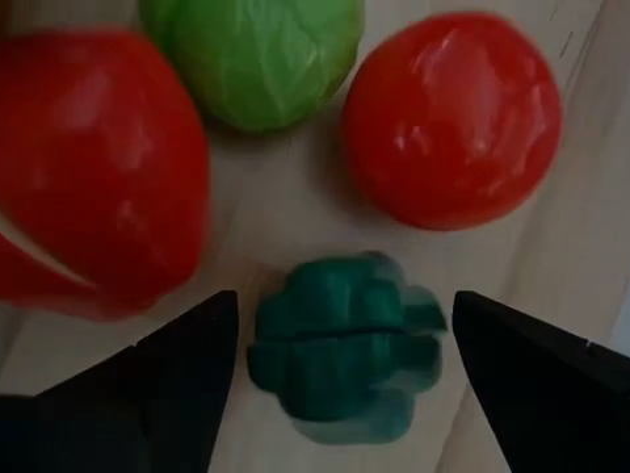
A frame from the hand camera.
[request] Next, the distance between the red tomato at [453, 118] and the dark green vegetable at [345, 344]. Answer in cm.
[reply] 5.5
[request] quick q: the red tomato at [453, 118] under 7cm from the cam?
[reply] No.
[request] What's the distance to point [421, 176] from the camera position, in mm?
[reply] 101
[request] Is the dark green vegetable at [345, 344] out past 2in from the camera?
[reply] Yes.
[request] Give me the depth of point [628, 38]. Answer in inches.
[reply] 6.1
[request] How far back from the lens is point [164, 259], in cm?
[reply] 8.8
